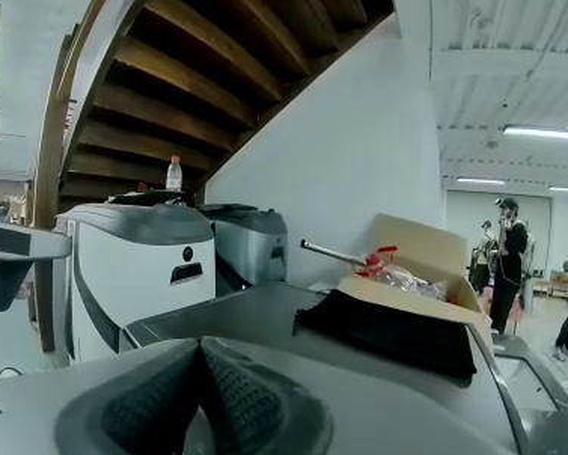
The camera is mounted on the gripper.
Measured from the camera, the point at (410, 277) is three feet away.
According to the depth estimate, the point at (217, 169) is six feet from the camera.
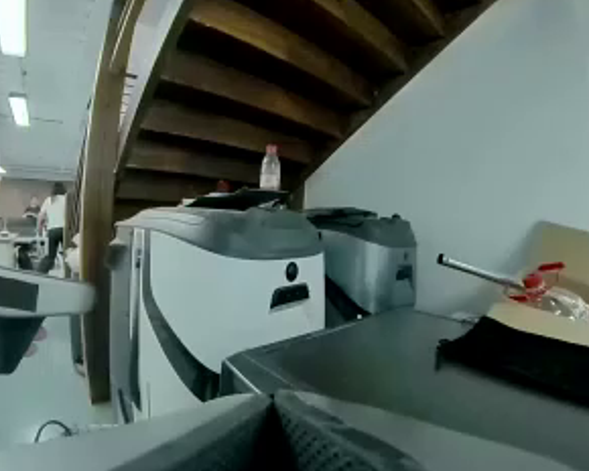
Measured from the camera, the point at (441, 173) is five feet away.
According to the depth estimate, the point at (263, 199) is three feet from the camera.
